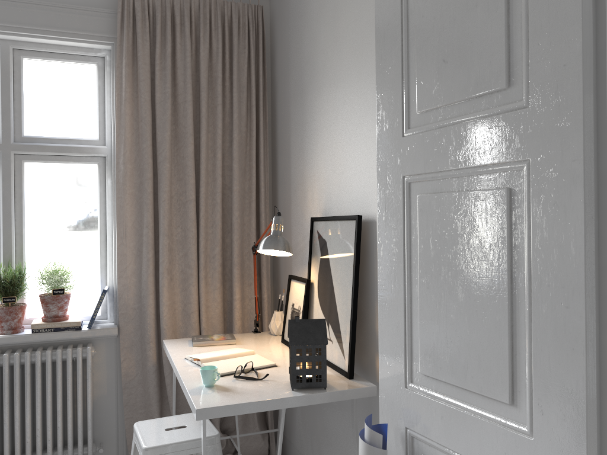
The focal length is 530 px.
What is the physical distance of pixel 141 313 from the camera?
9.23 feet

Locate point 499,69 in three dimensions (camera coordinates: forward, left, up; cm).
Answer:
(120, -45, 36)

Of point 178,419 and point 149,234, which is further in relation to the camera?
point 149,234

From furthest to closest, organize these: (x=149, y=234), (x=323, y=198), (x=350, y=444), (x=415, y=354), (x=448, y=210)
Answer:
(x=149, y=234) → (x=323, y=198) → (x=350, y=444) → (x=415, y=354) → (x=448, y=210)

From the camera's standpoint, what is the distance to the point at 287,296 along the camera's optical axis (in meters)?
2.59

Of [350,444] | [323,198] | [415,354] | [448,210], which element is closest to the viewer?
[448,210]

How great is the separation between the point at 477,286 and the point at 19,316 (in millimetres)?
2357

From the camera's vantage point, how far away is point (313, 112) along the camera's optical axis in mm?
2534

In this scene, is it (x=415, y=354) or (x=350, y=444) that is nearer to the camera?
(x=415, y=354)

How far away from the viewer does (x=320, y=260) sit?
2.31 metres

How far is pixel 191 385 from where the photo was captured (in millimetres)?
1901

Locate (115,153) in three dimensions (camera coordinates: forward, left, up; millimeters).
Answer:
(2859, 1020, 391)

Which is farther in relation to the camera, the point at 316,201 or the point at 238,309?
the point at 238,309

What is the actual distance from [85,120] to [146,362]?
1.38 meters

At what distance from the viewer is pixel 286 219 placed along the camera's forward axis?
293 centimetres

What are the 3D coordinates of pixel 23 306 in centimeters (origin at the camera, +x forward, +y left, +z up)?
(269, 143, -41)

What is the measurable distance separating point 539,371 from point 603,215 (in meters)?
0.35

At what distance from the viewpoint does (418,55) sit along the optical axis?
56.8 inches

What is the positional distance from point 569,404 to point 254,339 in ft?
5.89

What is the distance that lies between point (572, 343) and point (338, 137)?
1407 mm

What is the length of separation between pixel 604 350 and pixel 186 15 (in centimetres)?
264

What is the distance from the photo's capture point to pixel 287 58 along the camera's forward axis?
2893 mm

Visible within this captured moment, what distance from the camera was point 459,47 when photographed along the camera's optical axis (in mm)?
1311
